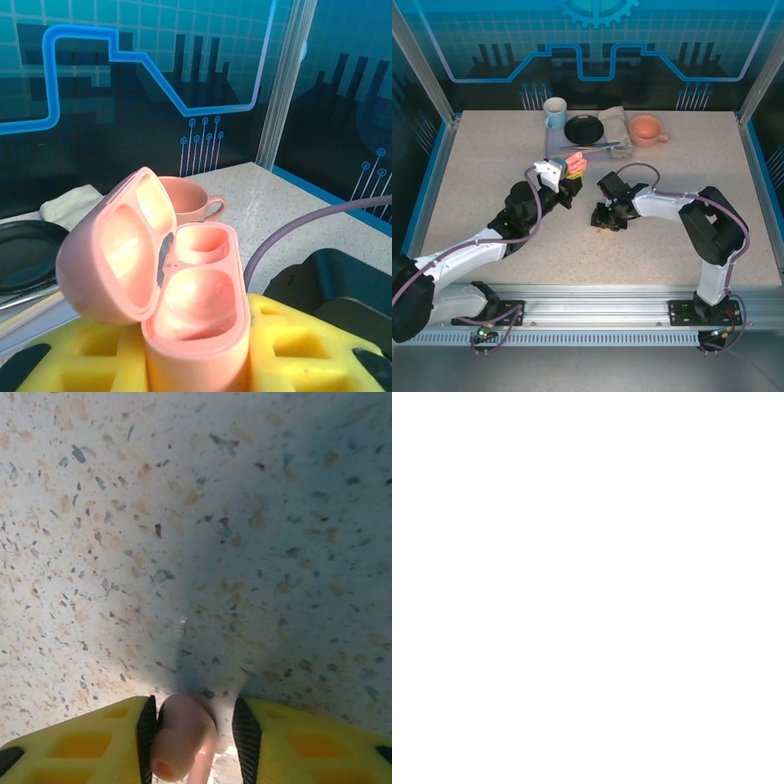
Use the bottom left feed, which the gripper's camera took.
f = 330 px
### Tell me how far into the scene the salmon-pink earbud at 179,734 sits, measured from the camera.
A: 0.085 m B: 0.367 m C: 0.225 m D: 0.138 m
A

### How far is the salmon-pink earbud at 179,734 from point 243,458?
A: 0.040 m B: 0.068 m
B

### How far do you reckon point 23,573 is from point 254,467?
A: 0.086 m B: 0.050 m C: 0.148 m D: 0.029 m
A

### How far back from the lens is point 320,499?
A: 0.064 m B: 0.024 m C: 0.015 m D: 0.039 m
A

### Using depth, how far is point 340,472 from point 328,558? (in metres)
0.017 m

